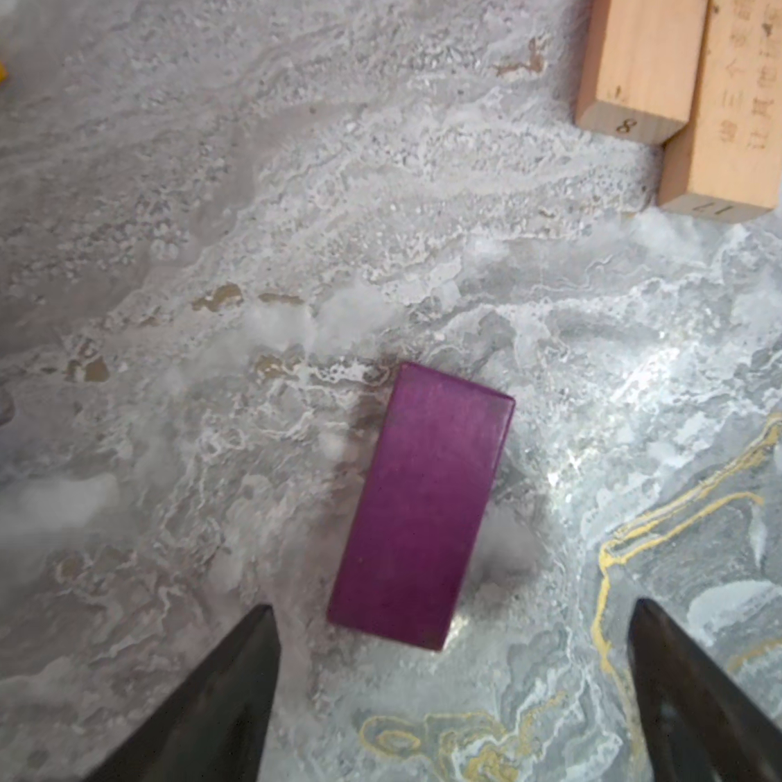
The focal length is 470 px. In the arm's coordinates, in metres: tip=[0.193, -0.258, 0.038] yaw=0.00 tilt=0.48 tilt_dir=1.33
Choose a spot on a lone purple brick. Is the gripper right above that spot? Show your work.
Lone purple brick: pixel (421, 504)
Going straight down, the gripper lands at: (449, 588)
Gap right in the image ≈ -0.006 m
Gap up in the image ≈ 0.019 m
Image right, in the arm's axes = (cos(yaw), sin(yaw)) = (cos(0.00), sin(0.00)) = (1.000, 0.000)
Image up, in the arm's axes = (-sin(yaw), cos(yaw)) = (0.000, 1.000)
Move = gap right × image right + gap up × image up = -0.006 × (1.000, 0.000) + 0.019 × (0.000, 1.000) = (-0.006, 0.019) m
Goal = tip + move = (0.193, -0.258) + (-0.006, 0.019) = (0.187, -0.239) m
Distance to move = √((-0.006)² + 0.019²) = 0.01992 m
Lined up (within 0.02 m)? 0.01992 < 0.02, so yes
